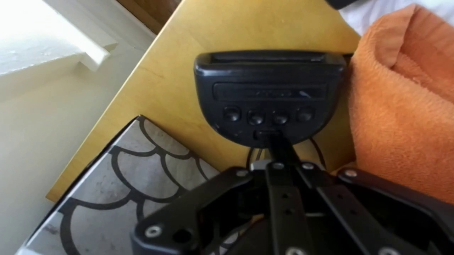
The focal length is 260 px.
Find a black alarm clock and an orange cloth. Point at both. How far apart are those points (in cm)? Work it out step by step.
Black alarm clock: at (269, 76), depth ≈ 15.3 cm
Orange cloth: at (400, 116), depth ≈ 15.3 cm
Offset across the image ≈ 8.1 cm
Depth offset = 15.3 − 15.3 = 0.0 cm
Total distance = √(offset across the image² + depth offset²) = √(8.1² + 0.0²) = 8.1 cm
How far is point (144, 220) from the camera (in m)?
0.091
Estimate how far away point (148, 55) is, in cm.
19.8
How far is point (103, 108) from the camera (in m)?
0.471
